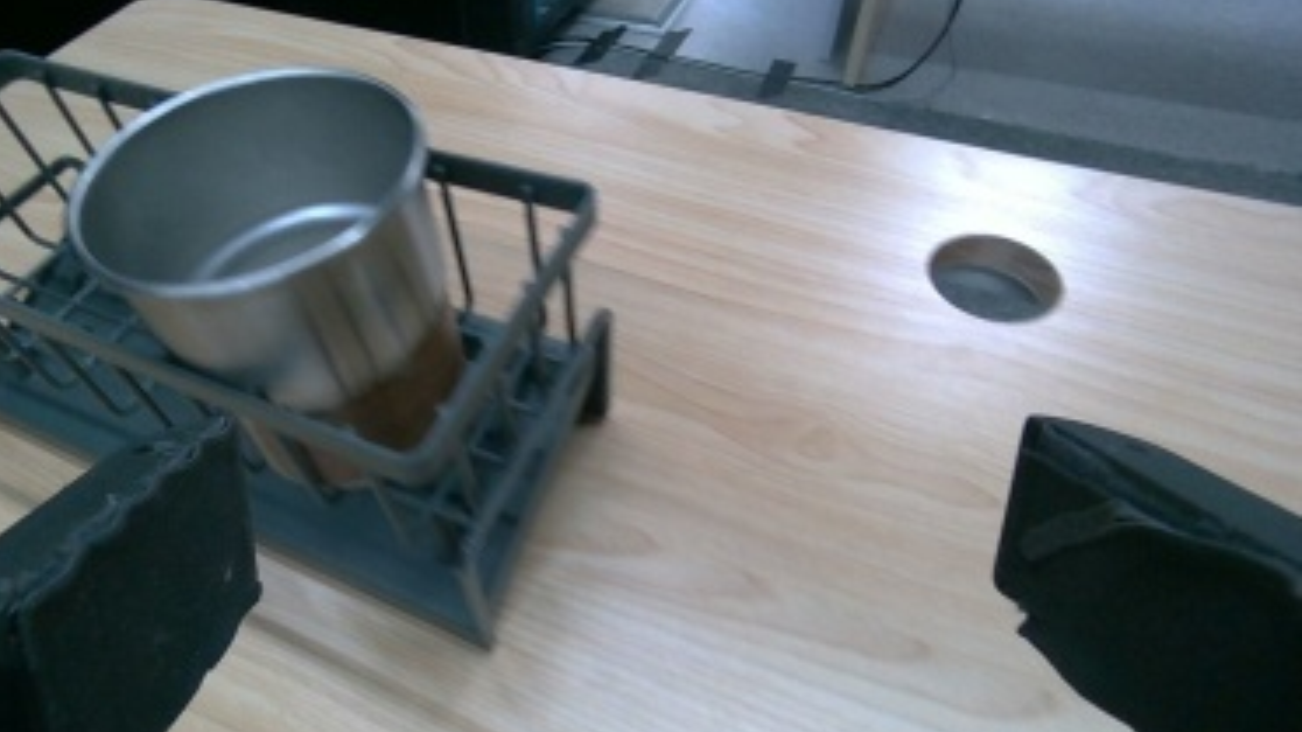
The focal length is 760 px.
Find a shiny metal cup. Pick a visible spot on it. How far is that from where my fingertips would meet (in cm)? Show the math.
Where the fingertips would meet: at (618, 436), depth ≈ 11.2 cm
Shiny metal cup: at (246, 215), depth ≈ 20.5 cm
Ahead = object depth − fingertip depth = 20.5 − 11.2 = 9.3 cm
Right of the fingertips ≈ -9.3 cm
Down from the fingertips ≈ -5.4 cm
Straight-line distance = √(ahead² + right² + down²) = √(9.3² + (-9.3)² + (-5.4)²) = 14.2 cm
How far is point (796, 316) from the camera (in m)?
0.297
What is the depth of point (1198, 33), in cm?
137.5
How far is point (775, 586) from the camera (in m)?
0.234
